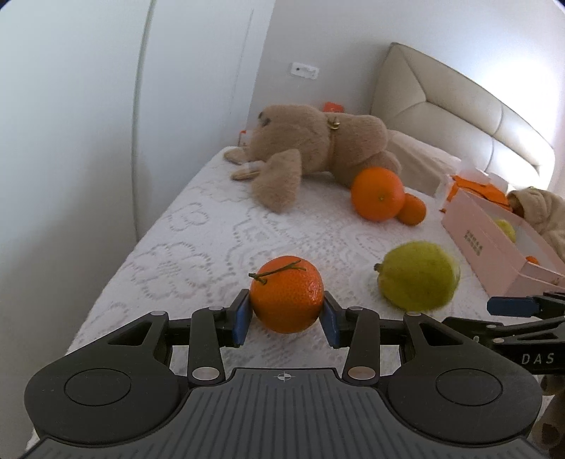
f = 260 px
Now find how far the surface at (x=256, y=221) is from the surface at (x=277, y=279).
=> I'd say 135 mm.
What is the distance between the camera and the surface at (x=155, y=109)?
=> Estimated at 509 mm.
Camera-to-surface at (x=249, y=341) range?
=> Roughly 147 mm.
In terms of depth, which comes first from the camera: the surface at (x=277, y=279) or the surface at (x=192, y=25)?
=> The surface at (x=277, y=279) is nearer the lens.
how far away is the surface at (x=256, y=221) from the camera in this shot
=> 257 mm from the camera.
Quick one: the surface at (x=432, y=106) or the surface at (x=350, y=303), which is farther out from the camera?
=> That's the surface at (x=432, y=106).
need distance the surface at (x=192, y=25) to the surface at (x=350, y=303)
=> Around 720 mm, point to point.
